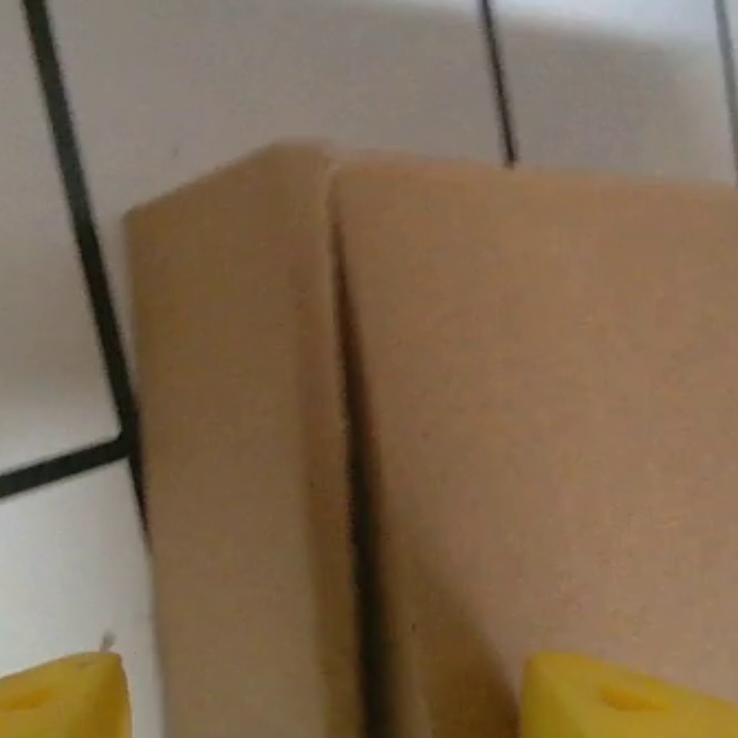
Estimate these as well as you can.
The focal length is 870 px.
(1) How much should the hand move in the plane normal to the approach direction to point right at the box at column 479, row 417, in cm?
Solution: Shift 1.8 cm right and 2.3 cm up.
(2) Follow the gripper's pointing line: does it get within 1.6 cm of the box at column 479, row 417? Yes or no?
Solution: No.
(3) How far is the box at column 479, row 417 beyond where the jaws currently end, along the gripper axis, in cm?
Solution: Around 2.0 cm forward.
